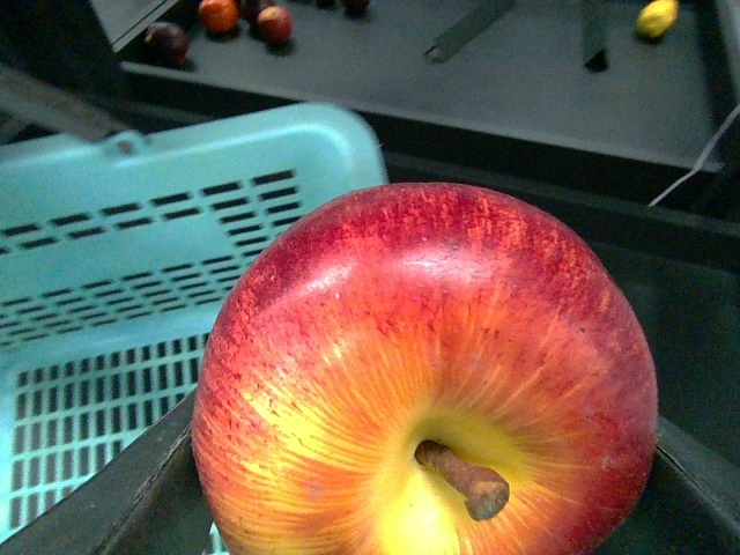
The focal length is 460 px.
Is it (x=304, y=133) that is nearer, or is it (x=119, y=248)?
(x=304, y=133)

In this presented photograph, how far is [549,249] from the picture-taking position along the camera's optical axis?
0.204ft

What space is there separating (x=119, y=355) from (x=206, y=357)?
1.287ft

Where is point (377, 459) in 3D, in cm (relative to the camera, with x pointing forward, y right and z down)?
(6.2, 0.1, 2.4)

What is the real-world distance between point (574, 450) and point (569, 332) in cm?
1.6

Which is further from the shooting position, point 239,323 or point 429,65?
point 429,65

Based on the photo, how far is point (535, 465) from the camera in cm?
6.3

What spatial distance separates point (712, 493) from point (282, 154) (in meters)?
0.23

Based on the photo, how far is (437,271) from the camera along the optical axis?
5.9 centimetres

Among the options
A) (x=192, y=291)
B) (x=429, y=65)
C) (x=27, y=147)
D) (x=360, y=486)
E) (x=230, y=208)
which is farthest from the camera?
(x=429, y=65)

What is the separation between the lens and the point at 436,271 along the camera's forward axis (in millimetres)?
59

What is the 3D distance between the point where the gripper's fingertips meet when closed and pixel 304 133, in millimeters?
175

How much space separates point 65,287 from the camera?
12.70 inches

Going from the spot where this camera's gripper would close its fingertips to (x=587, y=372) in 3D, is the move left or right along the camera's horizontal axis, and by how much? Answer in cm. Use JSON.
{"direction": "right", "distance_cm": 2.1}

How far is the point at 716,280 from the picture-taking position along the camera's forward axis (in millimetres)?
658

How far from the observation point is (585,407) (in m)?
0.06

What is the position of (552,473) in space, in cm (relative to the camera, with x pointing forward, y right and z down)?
(6.3, 2.5, 2.6)

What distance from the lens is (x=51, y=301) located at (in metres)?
0.33

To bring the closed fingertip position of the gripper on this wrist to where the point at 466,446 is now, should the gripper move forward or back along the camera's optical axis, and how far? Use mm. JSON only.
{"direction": "back", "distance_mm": 34}

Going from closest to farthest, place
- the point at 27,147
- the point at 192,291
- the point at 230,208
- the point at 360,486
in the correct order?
1. the point at 360,486
2. the point at 27,147
3. the point at 230,208
4. the point at 192,291

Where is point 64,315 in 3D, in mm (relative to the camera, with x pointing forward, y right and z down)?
(356, -239, 25)

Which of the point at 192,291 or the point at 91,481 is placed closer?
the point at 91,481

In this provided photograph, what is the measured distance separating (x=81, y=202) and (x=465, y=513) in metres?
0.27

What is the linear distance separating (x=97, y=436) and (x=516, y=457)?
403 millimetres

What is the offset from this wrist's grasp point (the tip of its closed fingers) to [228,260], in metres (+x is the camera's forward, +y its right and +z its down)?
(0.232, -0.110, -0.039)

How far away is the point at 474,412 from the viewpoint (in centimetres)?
6.2
